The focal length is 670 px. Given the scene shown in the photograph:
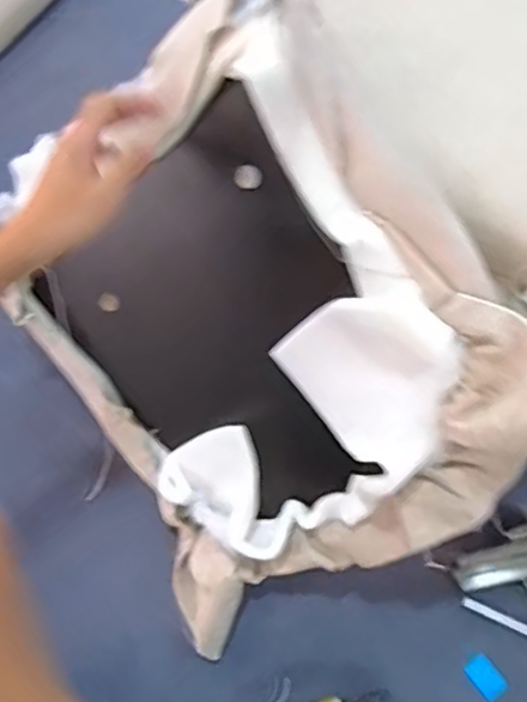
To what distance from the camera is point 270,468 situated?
684 millimetres

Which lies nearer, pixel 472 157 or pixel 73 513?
pixel 472 157

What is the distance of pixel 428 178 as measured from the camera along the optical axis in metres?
0.54

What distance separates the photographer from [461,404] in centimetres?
54.6

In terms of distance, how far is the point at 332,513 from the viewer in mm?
659

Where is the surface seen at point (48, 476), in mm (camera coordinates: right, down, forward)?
(-248, 142, 787)

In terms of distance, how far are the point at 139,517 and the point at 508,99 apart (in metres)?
0.57

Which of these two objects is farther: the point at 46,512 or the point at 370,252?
the point at 46,512

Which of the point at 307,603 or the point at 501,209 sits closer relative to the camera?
the point at 501,209

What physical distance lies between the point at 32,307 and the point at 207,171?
0.27 metres

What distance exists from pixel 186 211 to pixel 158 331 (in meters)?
0.14

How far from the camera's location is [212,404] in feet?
2.35

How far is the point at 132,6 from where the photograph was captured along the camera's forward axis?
124.1 centimetres

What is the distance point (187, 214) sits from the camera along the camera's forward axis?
2.126ft

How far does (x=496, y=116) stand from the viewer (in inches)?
23.14

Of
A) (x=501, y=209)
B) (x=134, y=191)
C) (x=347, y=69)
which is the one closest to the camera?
(x=347, y=69)

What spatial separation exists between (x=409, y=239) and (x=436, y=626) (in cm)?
42.0

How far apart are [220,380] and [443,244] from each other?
27.7cm

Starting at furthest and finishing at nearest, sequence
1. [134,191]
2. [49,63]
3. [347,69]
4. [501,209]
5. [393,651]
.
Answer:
[49,63] > [393,651] > [134,191] > [501,209] > [347,69]

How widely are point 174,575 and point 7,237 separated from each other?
16.39 inches

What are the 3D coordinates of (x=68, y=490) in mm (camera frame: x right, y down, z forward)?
(-223, 157, 783)

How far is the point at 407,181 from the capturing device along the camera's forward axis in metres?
0.54

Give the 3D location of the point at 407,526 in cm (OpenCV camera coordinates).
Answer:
(12.5, 15.1, 60.6)
